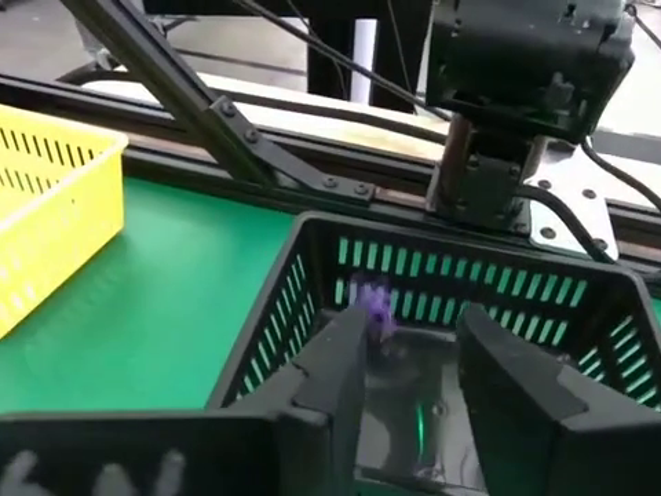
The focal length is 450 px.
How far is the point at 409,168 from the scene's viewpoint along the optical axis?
303 millimetres

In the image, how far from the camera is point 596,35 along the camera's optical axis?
0.596 feet

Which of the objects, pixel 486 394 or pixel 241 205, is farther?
pixel 241 205

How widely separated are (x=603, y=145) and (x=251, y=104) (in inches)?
87.33

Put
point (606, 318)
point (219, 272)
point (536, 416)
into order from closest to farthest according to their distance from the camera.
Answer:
point (536, 416)
point (606, 318)
point (219, 272)

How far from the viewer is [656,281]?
240 mm

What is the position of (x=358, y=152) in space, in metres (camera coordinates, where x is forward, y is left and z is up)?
(0.318, -0.021, 0.068)

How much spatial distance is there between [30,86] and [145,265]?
0.213 metres

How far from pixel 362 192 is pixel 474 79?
0.095m

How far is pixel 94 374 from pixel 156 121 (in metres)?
0.203

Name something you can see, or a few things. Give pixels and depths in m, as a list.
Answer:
- black slatted plastic tray [328,269]: 0.220 m
- tiny purple figurine [378,306]: 0.219 m

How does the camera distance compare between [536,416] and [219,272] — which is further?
[219,272]

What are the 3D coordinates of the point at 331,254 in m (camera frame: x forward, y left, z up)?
(0.214, -0.001, -0.003)

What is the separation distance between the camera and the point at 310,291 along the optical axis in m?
0.219

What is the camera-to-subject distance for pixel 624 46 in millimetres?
183

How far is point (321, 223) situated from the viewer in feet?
0.678

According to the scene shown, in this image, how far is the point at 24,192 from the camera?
295 millimetres

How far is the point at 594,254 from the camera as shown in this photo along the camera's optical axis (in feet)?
0.774
